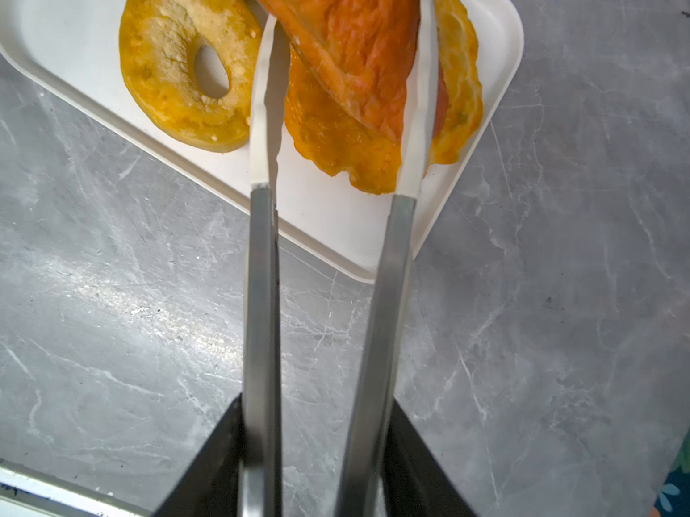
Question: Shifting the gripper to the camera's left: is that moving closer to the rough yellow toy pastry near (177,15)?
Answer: Yes

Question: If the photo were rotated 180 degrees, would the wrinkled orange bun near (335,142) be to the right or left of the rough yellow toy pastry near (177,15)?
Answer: Left

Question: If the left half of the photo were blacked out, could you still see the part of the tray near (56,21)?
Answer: No

